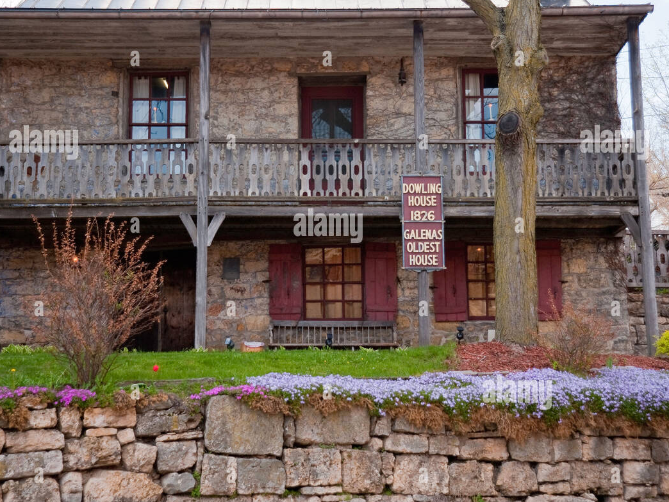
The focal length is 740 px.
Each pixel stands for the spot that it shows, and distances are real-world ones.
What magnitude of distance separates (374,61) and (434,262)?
3959mm

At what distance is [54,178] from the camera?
10.4 m

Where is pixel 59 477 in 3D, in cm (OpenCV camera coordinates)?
(-225, 185, 600)

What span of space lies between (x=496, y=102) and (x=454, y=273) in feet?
9.84

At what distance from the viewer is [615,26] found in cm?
1098

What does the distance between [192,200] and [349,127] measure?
332 centimetres

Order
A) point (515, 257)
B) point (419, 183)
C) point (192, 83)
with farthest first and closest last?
point (192, 83)
point (419, 183)
point (515, 257)

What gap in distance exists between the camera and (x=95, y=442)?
6090 mm

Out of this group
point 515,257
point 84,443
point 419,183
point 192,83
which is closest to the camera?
point 84,443

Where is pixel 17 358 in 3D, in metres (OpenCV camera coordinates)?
(-3.62, 1.22, 8.41)

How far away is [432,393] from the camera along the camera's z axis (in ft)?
21.6

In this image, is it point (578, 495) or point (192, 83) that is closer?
point (578, 495)

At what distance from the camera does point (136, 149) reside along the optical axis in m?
10.7

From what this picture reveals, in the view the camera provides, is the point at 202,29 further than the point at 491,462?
Yes

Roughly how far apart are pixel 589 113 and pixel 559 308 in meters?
3.23

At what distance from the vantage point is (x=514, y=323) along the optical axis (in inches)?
334

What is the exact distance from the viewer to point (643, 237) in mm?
10524

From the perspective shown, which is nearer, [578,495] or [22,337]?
[578,495]

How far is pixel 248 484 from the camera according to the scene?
6.14 meters

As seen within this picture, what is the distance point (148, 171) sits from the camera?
10.5 m

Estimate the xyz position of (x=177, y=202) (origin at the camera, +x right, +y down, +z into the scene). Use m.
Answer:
(-2.20, -0.68, 10.38)

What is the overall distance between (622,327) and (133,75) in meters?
8.79

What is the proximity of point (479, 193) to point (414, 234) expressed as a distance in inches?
51.0
